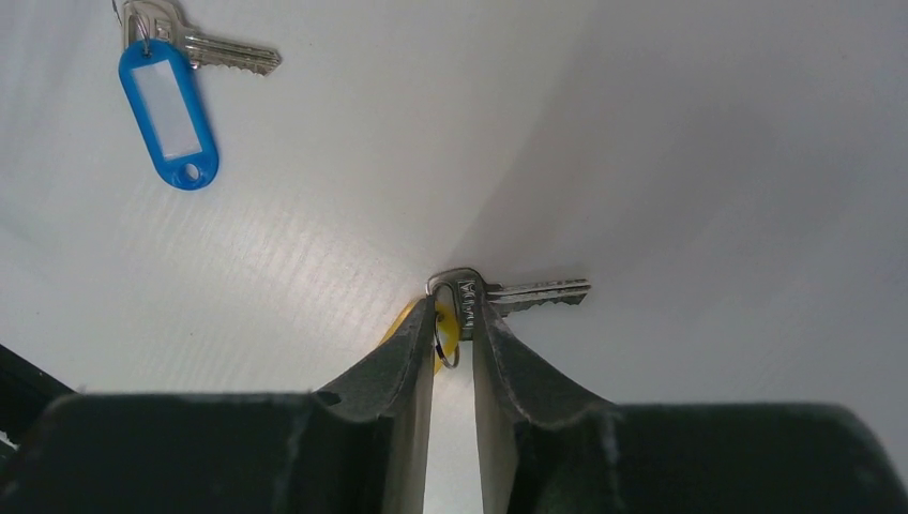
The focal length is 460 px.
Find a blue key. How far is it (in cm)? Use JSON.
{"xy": [155, 72], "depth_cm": 14.9}
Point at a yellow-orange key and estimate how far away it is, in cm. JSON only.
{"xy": [449, 329], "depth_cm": 15.8}
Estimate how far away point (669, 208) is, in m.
0.144
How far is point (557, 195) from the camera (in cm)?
14.7
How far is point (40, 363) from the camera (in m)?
0.183
